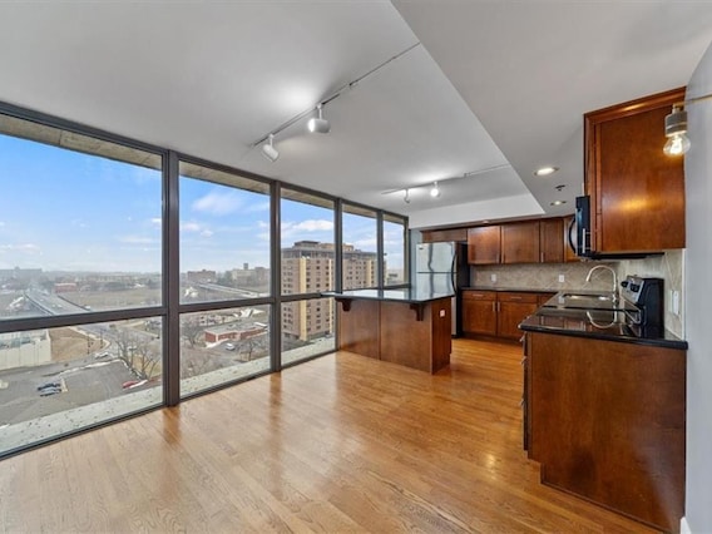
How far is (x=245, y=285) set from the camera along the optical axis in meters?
3.61

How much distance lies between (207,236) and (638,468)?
3.78 metres

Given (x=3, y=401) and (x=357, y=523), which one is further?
(x=3, y=401)

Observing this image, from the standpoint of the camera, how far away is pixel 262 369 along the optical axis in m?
3.75

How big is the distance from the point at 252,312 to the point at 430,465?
101 inches

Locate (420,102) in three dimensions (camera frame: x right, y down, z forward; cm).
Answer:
(44, -113, 209)

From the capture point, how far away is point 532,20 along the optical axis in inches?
42.0

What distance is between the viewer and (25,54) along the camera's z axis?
1596mm

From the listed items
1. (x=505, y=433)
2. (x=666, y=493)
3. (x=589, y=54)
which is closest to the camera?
(x=589, y=54)

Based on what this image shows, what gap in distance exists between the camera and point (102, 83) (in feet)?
6.10

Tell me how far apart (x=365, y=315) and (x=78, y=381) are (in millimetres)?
3162

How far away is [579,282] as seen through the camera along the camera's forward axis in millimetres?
5075

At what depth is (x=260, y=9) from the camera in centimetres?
132

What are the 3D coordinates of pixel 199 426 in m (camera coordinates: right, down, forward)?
(-1.29, 1.32, 2.48)

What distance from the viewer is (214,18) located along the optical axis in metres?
1.37

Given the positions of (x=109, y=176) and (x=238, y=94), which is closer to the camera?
(x=238, y=94)

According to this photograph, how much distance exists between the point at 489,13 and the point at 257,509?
2.46m

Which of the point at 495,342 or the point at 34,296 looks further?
the point at 495,342

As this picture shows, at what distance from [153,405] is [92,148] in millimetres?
2354

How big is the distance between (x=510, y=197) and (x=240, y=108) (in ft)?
13.9

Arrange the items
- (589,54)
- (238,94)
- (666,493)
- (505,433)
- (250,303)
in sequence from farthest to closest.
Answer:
(250,303) → (505,433) → (238,94) → (666,493) → (589,54)

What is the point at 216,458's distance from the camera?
81.2 inches

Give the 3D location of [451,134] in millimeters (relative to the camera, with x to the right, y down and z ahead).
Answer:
(818, -1130, 2592)
